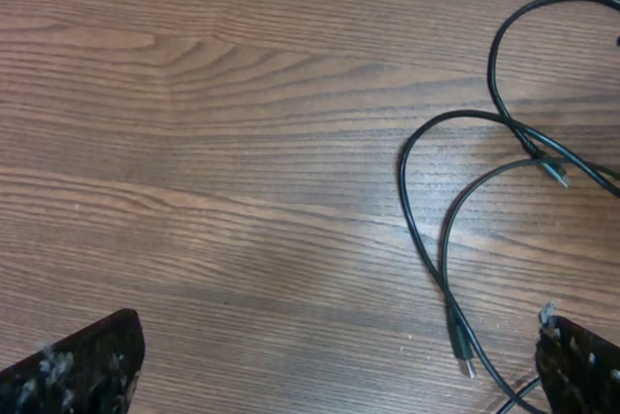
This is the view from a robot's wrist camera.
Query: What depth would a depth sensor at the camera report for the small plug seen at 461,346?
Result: 29.1 cm
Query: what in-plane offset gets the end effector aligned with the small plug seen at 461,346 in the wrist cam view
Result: 8.5 cm to the right; 15.7 cm down
